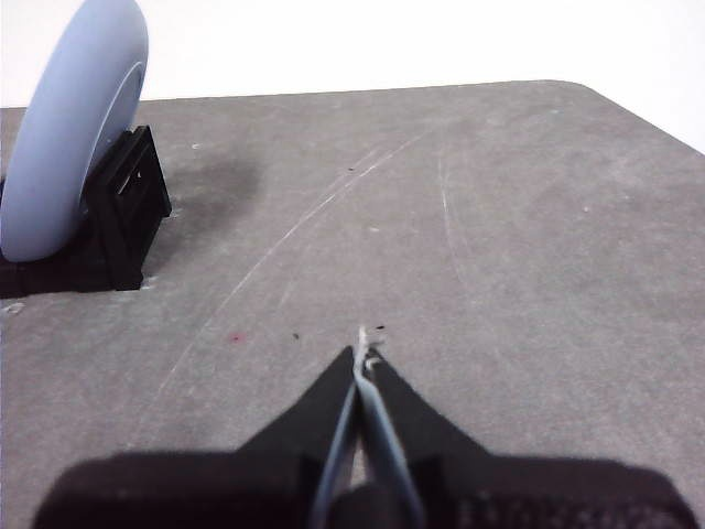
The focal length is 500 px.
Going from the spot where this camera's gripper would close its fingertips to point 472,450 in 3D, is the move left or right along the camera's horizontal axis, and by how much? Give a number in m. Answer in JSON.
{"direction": "right", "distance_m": 0.018}

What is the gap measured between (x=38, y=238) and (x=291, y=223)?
0.18 m

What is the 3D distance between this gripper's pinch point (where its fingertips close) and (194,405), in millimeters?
164

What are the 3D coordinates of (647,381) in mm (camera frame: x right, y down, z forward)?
(155, 65, 271)

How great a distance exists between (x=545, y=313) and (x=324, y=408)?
10.14 inches

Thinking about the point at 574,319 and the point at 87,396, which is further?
the point at 574,319

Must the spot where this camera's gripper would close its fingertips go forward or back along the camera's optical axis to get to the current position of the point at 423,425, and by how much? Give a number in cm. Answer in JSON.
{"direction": "back", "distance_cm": 4.6}

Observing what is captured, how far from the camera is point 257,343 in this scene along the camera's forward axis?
0.989 feet

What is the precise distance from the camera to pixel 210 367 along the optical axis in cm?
28.5

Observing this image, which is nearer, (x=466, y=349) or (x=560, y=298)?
(x=466, y=349)

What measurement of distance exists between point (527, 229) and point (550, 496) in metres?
0.37

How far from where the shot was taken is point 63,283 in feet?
1.12

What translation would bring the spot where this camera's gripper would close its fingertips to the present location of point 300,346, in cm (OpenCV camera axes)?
(-3.7, 2.5, 16.5)

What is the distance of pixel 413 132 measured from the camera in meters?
0.59

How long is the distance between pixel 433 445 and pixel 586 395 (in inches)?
8.53

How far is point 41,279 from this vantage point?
33.8cm

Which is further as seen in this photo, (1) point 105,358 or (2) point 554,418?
(1) point 105,358

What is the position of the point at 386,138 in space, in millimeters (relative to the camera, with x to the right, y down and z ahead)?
(29, -146, 580)

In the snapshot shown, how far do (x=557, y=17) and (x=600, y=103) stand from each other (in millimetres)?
140

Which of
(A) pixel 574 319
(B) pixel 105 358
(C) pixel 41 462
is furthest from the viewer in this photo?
(A) pixel 574 319

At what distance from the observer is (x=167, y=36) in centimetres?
66.5

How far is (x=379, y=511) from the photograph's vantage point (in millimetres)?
97

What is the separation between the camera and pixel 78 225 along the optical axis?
31.6 cm

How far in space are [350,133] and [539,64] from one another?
340 mm

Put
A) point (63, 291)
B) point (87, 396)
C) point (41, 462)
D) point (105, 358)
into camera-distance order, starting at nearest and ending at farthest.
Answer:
1. point (41, 462)
2. point (87, 396)
3. point (105, 358)
4. point (63, 291)

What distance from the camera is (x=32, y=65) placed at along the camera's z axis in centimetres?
67.0

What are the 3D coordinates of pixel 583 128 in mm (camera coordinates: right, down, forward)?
(263, -160, 592)
